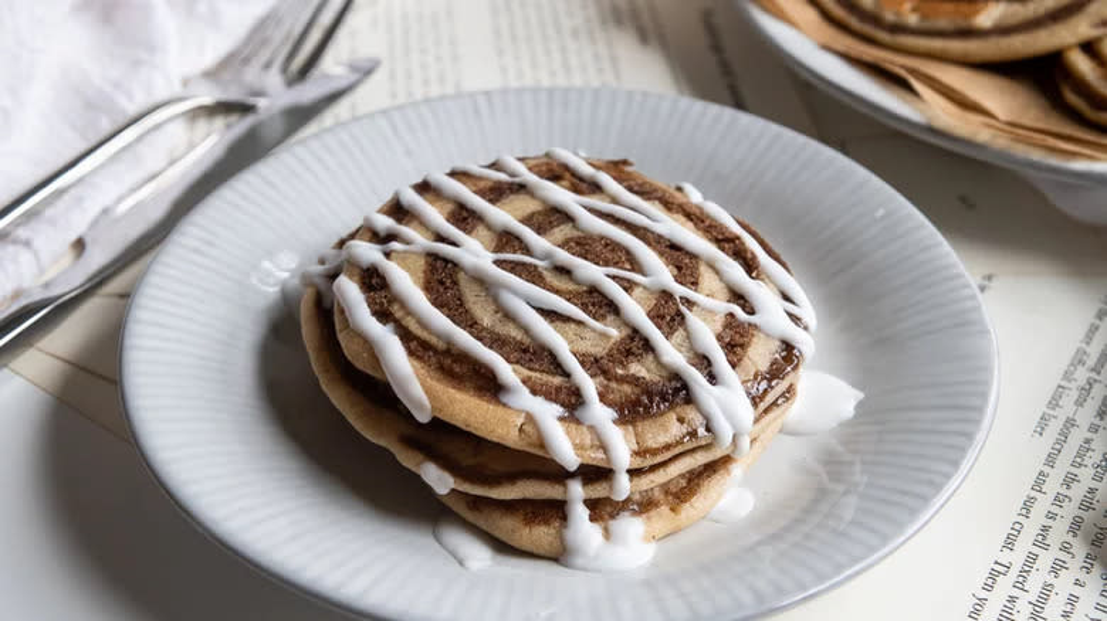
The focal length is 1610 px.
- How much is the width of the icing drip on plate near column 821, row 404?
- I'd estimate 2.1cm.
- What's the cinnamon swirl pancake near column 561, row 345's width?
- About 11.5cm across.
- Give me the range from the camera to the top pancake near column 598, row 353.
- Looks like 37.0cm.
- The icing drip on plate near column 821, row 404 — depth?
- It's roughly 40.3cm from the lens.
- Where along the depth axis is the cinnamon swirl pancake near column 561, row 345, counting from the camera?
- Estimated at 36.6cm.
